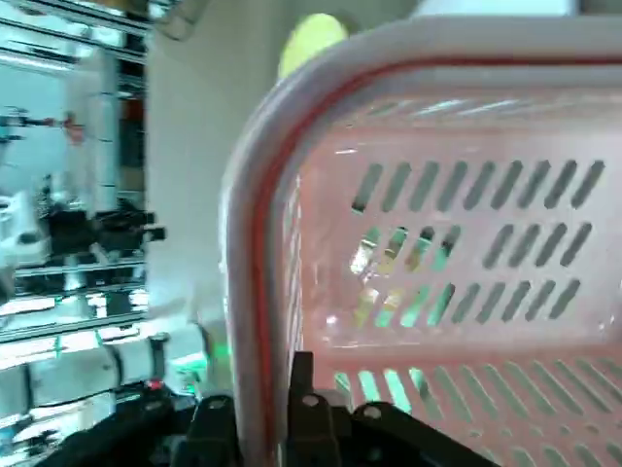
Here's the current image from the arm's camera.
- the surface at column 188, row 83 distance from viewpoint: 102.3 centimeters.
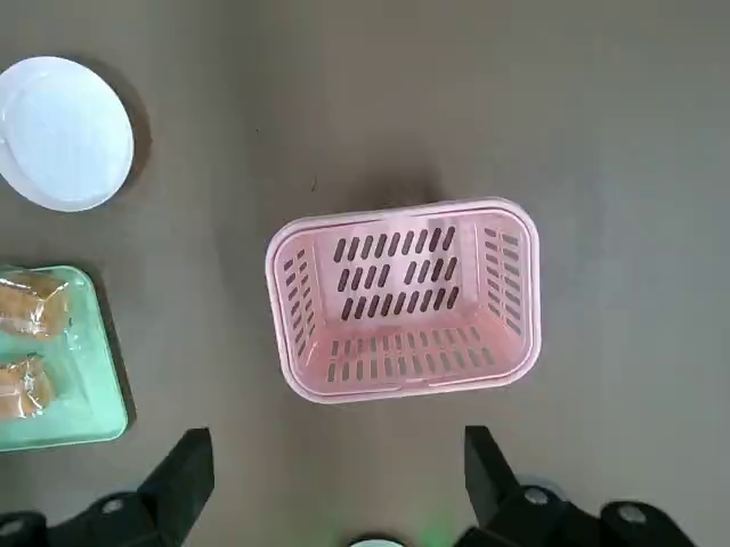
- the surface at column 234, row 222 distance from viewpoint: 58.8 centimeters.
